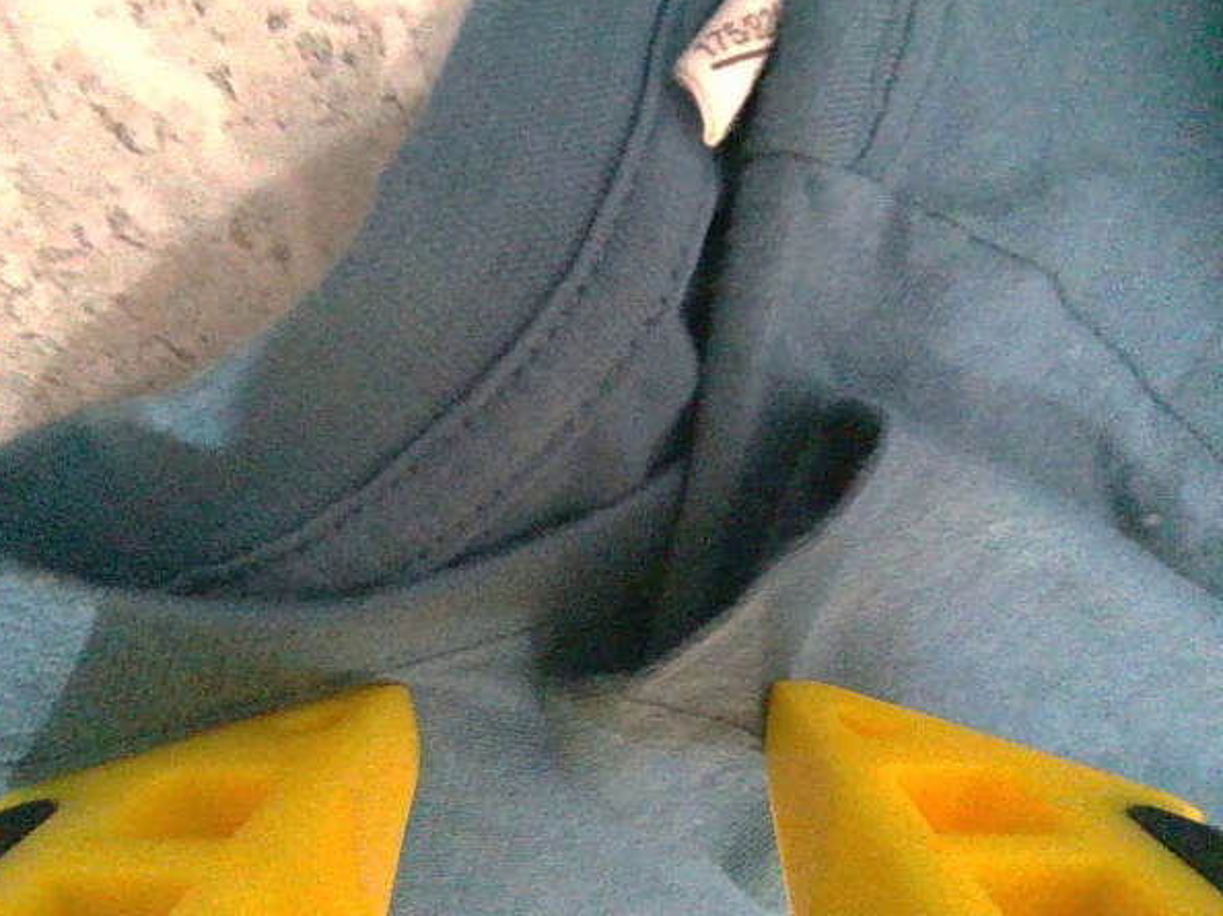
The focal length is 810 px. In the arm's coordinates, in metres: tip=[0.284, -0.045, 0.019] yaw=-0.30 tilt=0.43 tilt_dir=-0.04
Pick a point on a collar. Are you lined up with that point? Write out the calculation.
Collar: pixel (526, 340)
Where the gripper would land: (585, 727)
Error right in the picture: about -0.006 m
Error up in the picture: about 0.046 m
Picture right, in the arm's axes = (cos(yaw), sin(yaw)) = (cos(-0.30), sin(-0.30)) = (0.955, -0.296)
Picture up, in the arm's axes = (-sin(yaw), cos(yaw)) = (0.296, 0.955)
Move = error right * picture right + error up * picture up = -0.006 * (0.955, -0.296) + 0.046 * (0.296, 0.955) = (0.008, 0.046) m
New position = tip + move = (0.284, -0.045) + (0.008, 0.046) = (0.292, 0.001) m
Length of the move = sqrt(0.008^2 + 0.046^2) = 0.047 m
Lined up (within 0.02 m)? 0.047 >= 0.02, so no
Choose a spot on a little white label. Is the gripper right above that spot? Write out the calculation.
Little white label: pixel (734, 48)
Where the gripper would land: (585, 727)
Error right in the picture: about 0.015 m
Error up in the picture: about 0.072 m
Picture right, in the arm's axes = (cos(yaw), sin(yaw)) = (cos(-0.30), sin(-0.30)) = (0.955, -0.296)
Picture up, in the arm's axes = (-sin(yaw), cos(yaw)) = (0.296, 0.955)
Move = error right * picture right + error up * picture up = 0.015 * (0.955, -0.296) + 0.072 * (0.296, 0.955) = (0.036, 0.064) m
New position = tip + move = (0.284, -0.045) + (0.036, 0.064) = (0.320, 0.019) m
Length of the move = sqrt(0.036^2 + 0.064^2) = 0.073 m
Lined up (within 0.02 m)? 0.073 >= 0.02, so no
